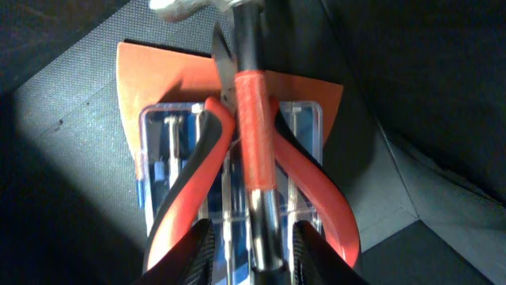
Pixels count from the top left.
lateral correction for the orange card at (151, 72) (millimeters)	40 to the left
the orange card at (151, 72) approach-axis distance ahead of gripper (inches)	1.2
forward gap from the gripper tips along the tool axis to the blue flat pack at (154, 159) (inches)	0.4
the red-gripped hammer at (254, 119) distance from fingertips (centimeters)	4.7
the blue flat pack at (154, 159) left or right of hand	left
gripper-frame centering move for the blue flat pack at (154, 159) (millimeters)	35 to the left; 26 up
